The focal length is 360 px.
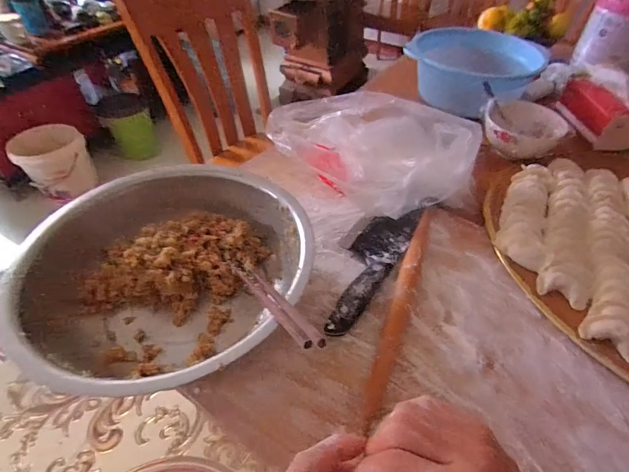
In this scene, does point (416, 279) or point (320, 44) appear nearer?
point (416, 279)

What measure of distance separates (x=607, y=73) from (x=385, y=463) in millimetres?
943

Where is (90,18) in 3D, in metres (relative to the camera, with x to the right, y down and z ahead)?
(-0.997, -0.967, 1.779)

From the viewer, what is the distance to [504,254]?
1.482 feet

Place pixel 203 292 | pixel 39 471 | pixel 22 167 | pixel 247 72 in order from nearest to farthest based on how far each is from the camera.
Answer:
pixel 203 292 → pixel 39 471 → pixel 247 72 → pixel 22 167

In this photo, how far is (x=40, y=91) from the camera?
1628 millimetres

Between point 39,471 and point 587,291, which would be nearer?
point 587,291

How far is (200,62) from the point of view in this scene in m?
1.122

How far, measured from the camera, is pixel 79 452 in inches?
39.07

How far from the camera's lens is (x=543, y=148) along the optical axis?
0.595m

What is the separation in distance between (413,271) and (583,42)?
795 millimetres

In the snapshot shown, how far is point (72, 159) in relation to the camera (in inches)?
63.71

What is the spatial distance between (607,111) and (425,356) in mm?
704

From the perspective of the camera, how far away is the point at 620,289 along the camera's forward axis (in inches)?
15.22

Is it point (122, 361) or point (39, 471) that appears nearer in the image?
point (122, 361)

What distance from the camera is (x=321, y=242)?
1.586 feet

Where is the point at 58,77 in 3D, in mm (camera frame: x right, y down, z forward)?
(-1068, -660, 1667)

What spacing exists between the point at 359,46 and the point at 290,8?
441mm

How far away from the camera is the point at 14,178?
162.8cm

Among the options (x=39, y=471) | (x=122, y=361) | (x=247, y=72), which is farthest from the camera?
(x=247, y=72)

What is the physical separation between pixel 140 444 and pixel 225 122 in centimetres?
97.5

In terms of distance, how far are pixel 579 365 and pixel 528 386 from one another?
6.5cm

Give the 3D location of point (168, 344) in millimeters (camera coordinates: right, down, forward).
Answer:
(-150, 113, 385)
